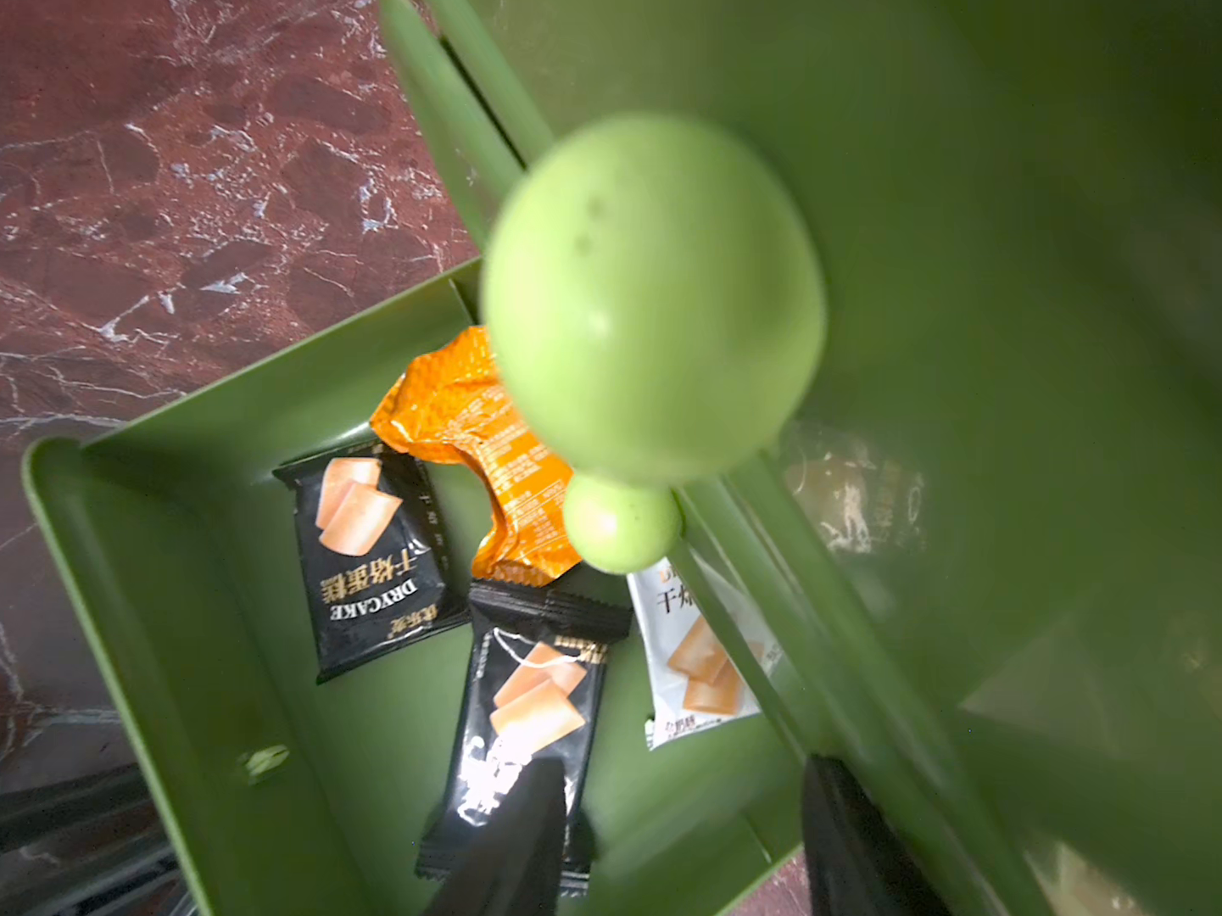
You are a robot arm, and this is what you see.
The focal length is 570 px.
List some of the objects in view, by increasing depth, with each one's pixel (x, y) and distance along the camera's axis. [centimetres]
1. black snack packet: [535, 675], 19.0 cm
2. white snack packet: [695, 686], 19.4 cm
3. black snack packet: [372, 544], 19.5 cm
4. orange snack packet: [450, 404], 20.1 cm

